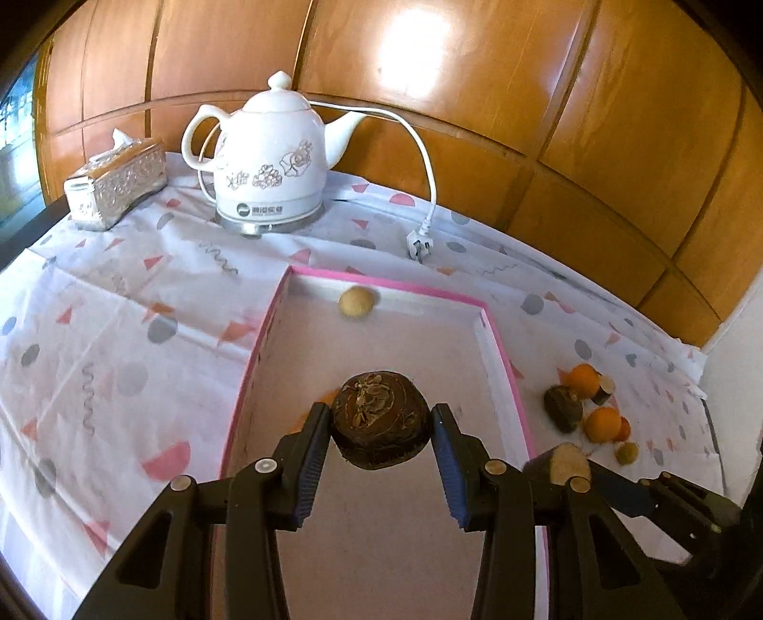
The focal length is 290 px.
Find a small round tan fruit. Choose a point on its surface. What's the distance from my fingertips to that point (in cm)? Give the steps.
Where the fingertips would meet: pixel (378, 408), depth: about 13.1 cm
Small round tan fruit: pixel (356, 302), depth: about 24.1 cm
Forward = object depth - fingertip depth = 24.1 - 13.1 = 11.0 cm
Right of the fingertips: about -1.8 cm
Down from the fingertips: about -5.9 cm
Straight-line distance = sqrt(forward^2 + right^2 + down^2) = sqrt(11.0^2 + (-1.8)^2 + (-5.9)^2) = 12.6 cm
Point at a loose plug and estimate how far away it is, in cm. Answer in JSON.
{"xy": [420, 246], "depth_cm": 34.6}
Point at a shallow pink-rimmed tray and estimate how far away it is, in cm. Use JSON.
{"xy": [501, 353], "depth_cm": 22.9}
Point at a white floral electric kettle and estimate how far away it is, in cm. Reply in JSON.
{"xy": [270, 165], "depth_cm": 26.1}
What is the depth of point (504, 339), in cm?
28.5
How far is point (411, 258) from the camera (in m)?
0.35
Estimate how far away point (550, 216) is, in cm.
39.9
